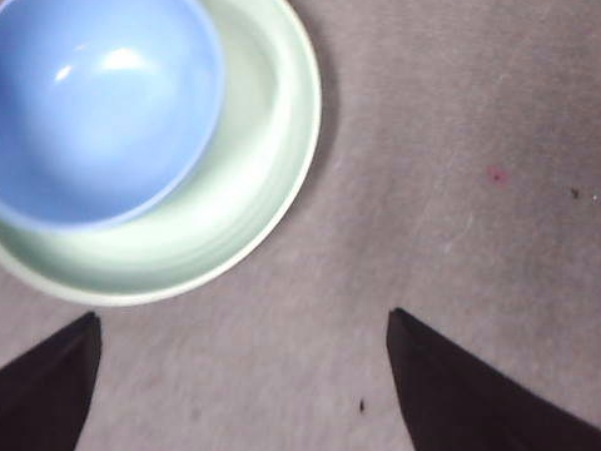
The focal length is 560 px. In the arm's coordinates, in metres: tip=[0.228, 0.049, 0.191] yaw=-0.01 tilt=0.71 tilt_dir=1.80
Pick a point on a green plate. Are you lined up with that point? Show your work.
Green plate: pixel (149, 258)
Spot straight below the gripper: (307, 358)
Error right in the picture: about -0.082 m
Error up in the picture: about 0.050 m
Picture right, in the arm's axes = (cos(yaw), sin(yaw)) = (cos(-0.01), sin(-0.01)) = (1.000, -0.010)
Picture up, in the arm's axes = (-sin(yaw), cos(yaw)) = (0.010, 1.000)
Move = error right * picture right + error up * picture up = -0.082 * (1.000, -0.010) + 0.050 * (0.010, 1.000) = (-0.082, 0.051) m
Goal = tip + move = (0.228, 0.049) + (-0.082, 0.051) = (0.146, 0.100) m
Distance to move = sqrt((-0.082)^2 + 0.051^2) = 0.097 m
Lined up (within 0.02 m)? 0.097 >= 0.02, so no
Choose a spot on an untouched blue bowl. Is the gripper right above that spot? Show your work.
Untouched blue bowl: pixel (85, 94)
Spot straight below the gripper: (307, 358)
Error right in the picture: about -0.127 m
Error up in the picture: about 0.150 m
Picture right, in the arm's axes = (cos(yaw), sin(yaw)) = (cos(-0.01), sin(-0.01)) = (1.000, -0.010)
Picture up, in the arm's axes = (-sin(yaw), cos(yaw)) = (0.010, 1.000)
Move = error right * picture right + error up * picture up = -0.127 * (1.000, -0.010) + 0.150 * (0.010, 1.000) = (-0.126, 0.151) m
Goal = tip + move = (0.228, 0.049) + (-0.126, 0.151) = (0.102, 0.200) m
Distance to move = sqrt((-0.126)^2 + 0.151^2) = 0.197 m
Lined up (within 0.02 m)? 0.197 >= 0.02, so no
